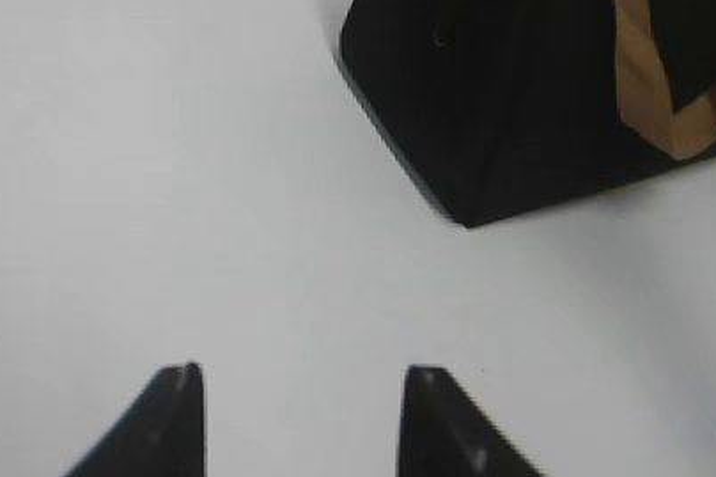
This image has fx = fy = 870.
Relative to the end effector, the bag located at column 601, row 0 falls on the right.
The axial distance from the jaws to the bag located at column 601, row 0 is 281 mm.
